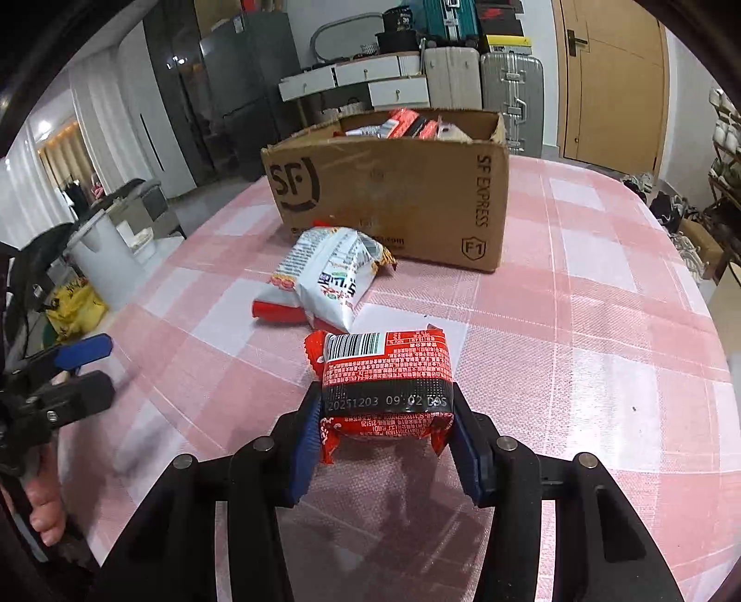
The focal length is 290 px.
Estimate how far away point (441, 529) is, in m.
0.109
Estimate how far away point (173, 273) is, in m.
0.304
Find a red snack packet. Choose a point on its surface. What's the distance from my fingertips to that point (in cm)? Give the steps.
Where the fingertips would meet: pixel (385, 398), depth ≈ 12.9 cm
Red snack packet: pixel (384, 383), depth ≈ 10.1 cm
Forward = object depth − fingertip depth = 10.1 − 12.9 = -2.8 cm
Right of the fingertips ≈ -0.1 cm
Down from the fingertips ≈ -1.4 cm
Straight-line distance = √(forward² + right² + down²) = √((-2.8)² + (-0.1)² + (-1.4)²) = 3.1 cm
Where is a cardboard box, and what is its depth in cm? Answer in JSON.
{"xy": [430, 199], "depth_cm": 18.7}
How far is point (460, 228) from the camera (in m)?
0.196
